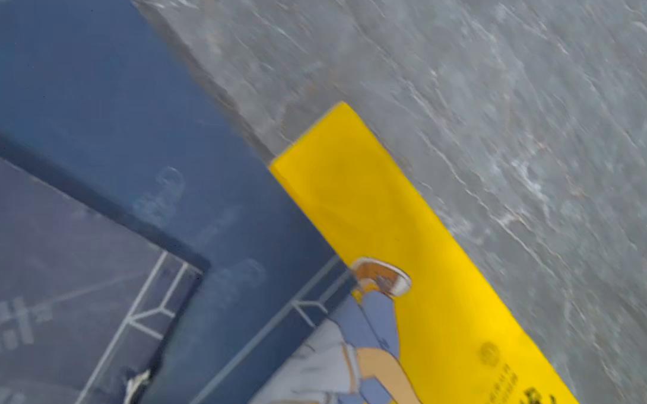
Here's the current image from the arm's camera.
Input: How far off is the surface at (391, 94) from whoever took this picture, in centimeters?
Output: ~18.9 cm.
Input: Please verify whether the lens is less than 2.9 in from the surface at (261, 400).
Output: Nope.
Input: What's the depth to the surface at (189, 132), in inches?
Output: ~4.6 in.
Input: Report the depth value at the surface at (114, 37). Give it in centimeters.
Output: ~11.3 cm.
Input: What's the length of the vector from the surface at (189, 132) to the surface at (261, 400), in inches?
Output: ~3.1 in.
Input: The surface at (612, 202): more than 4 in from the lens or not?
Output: Yep.
